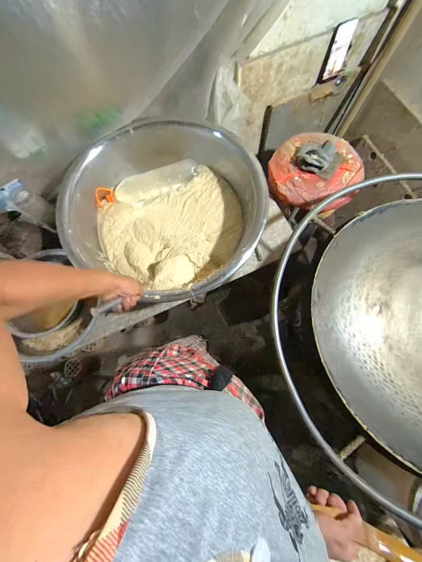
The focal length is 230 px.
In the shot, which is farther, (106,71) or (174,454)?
(106,71)

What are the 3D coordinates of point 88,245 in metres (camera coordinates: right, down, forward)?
(-0.380, -0.109, 0.700)

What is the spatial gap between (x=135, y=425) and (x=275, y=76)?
3.438 feet

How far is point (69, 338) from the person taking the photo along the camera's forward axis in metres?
0.695

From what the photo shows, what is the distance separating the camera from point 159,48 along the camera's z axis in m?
0.581

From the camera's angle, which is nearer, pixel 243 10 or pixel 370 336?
pixel 370 336

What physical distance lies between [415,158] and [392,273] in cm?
66.9

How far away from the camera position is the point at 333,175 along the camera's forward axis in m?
0.785

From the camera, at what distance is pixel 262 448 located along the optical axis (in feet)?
0.722

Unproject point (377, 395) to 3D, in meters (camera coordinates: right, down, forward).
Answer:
(0.347, 0.239, 0.471)

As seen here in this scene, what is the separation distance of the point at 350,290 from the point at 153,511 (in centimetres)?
55.6

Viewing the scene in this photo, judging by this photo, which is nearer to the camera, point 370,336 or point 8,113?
point 370,336

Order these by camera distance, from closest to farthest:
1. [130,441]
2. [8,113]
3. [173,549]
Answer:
1. [173,549]
2. [130,441]
3. [8,113]

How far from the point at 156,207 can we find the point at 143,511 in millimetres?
782

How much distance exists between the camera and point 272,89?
2.654 feet

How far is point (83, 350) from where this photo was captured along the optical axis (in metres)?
1.270

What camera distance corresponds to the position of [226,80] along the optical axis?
27.94 inches

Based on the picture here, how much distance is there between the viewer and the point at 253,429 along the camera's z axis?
0.228 m

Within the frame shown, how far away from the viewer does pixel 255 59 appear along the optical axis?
0.718 meters

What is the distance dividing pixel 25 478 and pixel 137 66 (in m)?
0.826

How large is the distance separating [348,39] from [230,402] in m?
1.178

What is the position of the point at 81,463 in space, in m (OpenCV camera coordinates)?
(-0.078, 0.111, 0.137)

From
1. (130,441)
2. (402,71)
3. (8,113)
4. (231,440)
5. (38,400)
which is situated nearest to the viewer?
(130,441)
